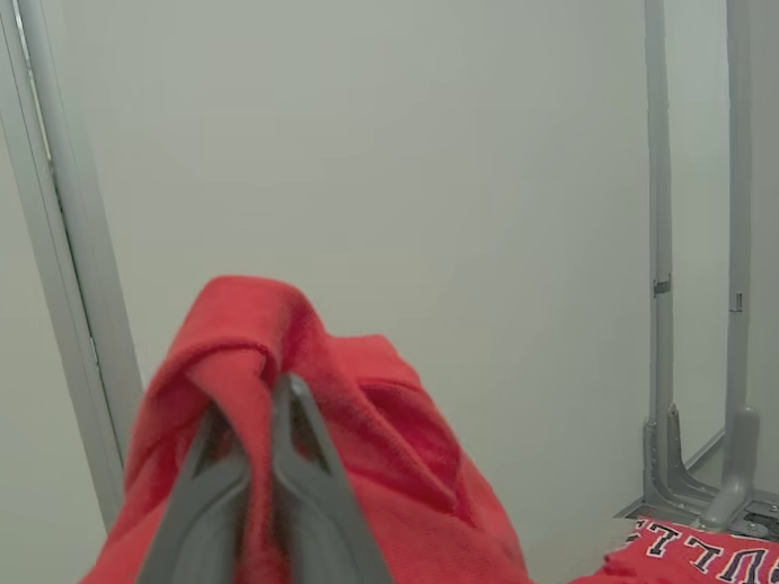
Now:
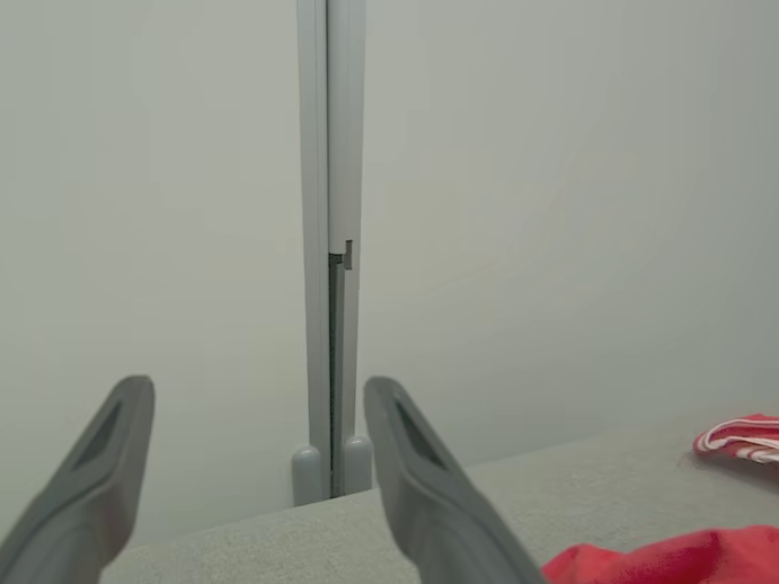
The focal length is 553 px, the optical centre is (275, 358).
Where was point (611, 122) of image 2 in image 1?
[379, 282]
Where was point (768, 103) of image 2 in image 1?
[505, 237]
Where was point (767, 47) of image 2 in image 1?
[492, 193]
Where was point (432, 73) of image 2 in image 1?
[196, 274]
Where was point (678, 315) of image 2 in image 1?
[483, 432]
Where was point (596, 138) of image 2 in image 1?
[369, 299]
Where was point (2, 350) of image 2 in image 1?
out of view
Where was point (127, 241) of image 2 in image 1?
out of view
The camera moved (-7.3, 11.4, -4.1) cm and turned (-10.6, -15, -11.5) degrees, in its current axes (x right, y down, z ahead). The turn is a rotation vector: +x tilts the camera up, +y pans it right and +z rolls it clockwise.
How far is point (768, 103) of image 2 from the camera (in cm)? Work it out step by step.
In image 1: (505, 237)
Lens distortion: too large to triangulate
Depth by eye ≈ 69.3 cm
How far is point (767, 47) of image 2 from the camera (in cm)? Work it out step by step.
In image 1: (492, 193)
Lens distortion: too large to triangulate
Depth by eye ≈ 66.1 cm
